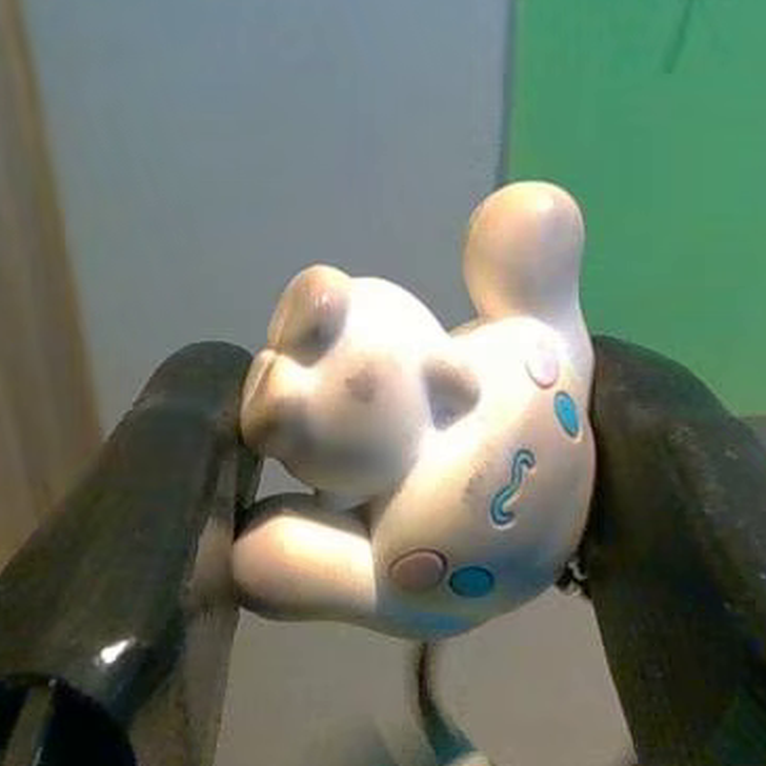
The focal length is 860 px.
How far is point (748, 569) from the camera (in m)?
0.060
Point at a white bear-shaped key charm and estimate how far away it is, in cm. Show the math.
Pixel: (432, 434)
Endpoints: (243, 398), (588, 417)
Size in the image = sqrt((588 - 243)^2 + (417 - 398)^2) = 346 px
Physical size: about 3.3 cm
Distance = focal length * physical size / size in the image = 860 * 3.3 / 346 = 8.2 cm
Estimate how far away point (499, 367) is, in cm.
8.1
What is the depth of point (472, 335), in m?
0.085
